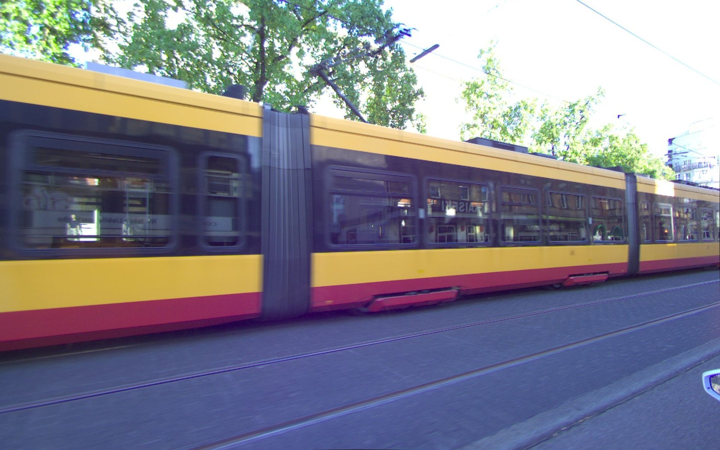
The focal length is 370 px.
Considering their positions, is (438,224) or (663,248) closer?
(438,224)

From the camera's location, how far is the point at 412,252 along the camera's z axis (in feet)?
22.0

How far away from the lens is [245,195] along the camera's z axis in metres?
5.16

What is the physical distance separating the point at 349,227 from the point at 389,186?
146 inches

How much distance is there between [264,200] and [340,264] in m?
1.54

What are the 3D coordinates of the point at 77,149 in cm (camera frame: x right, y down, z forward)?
(-319, -84, 413)

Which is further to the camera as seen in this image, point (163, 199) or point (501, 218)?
point (501, 218)

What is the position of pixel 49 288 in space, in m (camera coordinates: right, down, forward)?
(-3.35, 0.62, 3.95)

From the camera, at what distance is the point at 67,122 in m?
4.08

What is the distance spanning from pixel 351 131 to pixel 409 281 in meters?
2.72

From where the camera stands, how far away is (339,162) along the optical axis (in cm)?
592

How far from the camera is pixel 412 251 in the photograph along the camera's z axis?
669 cm

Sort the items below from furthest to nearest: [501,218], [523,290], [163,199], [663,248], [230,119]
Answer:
[663,248] > [523,290] > [501,218] > [163,199] > [230,119]

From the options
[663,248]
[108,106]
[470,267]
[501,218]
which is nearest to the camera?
[108,106]

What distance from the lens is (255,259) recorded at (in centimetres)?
516

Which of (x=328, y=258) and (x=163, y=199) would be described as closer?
(x=328, y=258)

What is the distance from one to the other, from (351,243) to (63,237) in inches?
145

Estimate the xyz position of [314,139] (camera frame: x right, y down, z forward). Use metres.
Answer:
(-0.75, -1.32, 5.78)

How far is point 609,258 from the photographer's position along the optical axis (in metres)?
10.7

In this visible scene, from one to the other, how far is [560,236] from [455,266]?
3.85m

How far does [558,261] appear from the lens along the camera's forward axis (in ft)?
30.4

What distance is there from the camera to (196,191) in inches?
277

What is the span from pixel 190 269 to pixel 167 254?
34 centimetres
